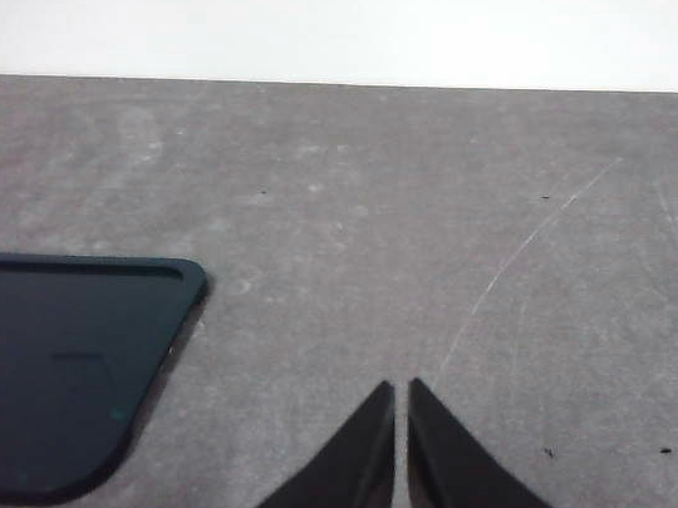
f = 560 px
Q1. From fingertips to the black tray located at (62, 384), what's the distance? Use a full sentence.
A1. The gap between the jaw tips and the black tray located at (62, 384) is about 21.7 centimetres.

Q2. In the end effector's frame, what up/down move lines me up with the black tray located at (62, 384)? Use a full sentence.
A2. For the arm to point straight at the black tray located at (62, 384), its up/down shift in the end effector's frame is 7.8 centimetres down.

